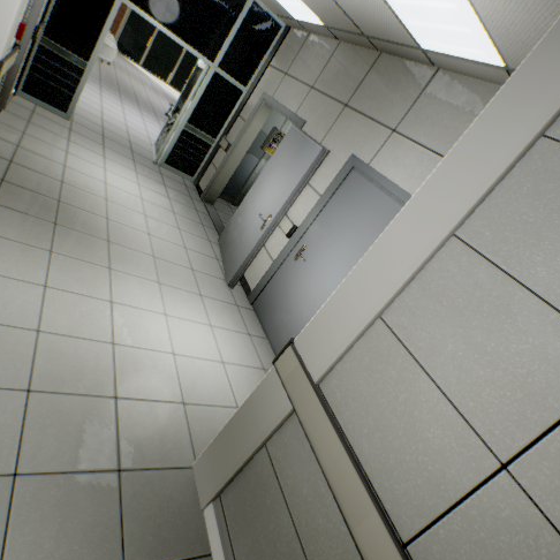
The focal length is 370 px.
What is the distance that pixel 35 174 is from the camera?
4142mm

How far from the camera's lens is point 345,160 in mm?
4152

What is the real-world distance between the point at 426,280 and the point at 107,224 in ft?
12.3

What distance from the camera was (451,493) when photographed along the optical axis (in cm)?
130

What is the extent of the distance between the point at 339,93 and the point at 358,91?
1.18 ft

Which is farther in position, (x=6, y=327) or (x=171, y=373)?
(x=171, y=373)

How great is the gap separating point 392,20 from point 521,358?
10.8 feet

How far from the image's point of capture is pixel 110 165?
5606 mm

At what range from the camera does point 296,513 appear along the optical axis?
1.77 metres

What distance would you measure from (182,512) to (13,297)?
6.12ft

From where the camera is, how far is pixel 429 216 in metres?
1.63

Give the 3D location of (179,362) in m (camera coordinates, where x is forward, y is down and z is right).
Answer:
(3.15, 0.69, -0.84)

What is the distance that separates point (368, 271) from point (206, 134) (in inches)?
241

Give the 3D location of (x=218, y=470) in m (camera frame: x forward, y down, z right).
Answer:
(2.25, 1.13, -0.37)

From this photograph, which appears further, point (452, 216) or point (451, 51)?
point (451, 51)

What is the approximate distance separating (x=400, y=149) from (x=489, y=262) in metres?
2.52

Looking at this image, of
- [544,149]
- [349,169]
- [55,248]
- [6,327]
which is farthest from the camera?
[349,169]

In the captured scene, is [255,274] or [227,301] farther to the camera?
[255,274]

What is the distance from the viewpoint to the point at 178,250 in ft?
15.5

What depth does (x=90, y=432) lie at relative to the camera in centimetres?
224

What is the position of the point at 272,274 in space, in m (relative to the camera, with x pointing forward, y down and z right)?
(4.54, -0.07, -0.09)

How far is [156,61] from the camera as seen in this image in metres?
17.1

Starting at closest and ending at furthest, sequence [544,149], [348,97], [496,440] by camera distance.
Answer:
[496,440]
[544,149]
[348,97]
